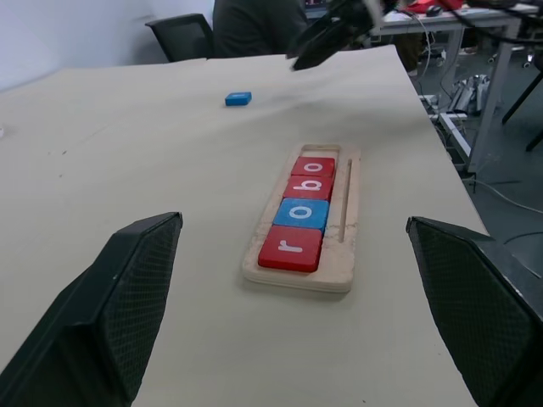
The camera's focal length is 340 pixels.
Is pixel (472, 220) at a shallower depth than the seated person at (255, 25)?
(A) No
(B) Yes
(B) Yes
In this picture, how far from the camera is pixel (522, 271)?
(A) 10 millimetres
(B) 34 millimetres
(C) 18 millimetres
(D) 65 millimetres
(D) 65 millimetres
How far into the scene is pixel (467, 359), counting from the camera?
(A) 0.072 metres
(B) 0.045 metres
(A) 0.072 metres
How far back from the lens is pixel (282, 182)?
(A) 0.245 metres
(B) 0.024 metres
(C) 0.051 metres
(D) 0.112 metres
(A) 0.245 metres
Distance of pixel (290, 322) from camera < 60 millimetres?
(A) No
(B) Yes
(A) No
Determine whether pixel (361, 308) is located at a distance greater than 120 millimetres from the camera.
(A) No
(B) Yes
(B) Yes
